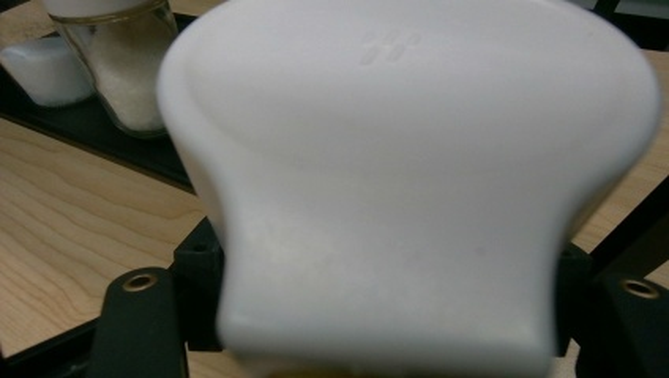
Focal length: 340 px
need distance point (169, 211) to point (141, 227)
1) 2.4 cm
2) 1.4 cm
2
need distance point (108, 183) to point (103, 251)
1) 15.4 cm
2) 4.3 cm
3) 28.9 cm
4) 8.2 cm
2
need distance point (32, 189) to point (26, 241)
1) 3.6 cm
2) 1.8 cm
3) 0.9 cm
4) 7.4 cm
1
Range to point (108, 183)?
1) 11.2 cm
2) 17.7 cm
2
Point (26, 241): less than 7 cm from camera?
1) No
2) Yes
1
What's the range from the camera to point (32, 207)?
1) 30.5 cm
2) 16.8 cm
2
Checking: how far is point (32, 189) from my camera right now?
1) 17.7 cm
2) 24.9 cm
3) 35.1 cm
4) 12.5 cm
1
